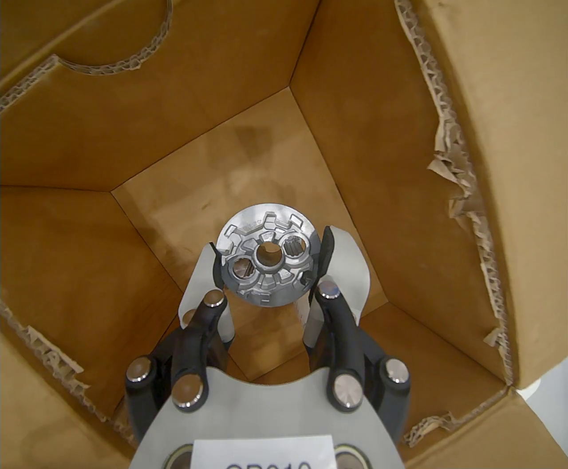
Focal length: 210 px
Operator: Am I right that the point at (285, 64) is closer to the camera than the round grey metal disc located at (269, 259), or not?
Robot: no
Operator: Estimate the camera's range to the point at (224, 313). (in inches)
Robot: Around 3.5 inches.
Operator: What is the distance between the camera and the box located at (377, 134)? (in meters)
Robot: Roughly 0.141 meters.
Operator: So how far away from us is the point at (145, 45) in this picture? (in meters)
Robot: It's about 0.089 meters away.
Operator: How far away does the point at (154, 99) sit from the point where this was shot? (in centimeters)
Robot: I'd say 12.7 centimeters.
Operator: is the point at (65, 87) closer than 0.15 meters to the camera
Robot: yes
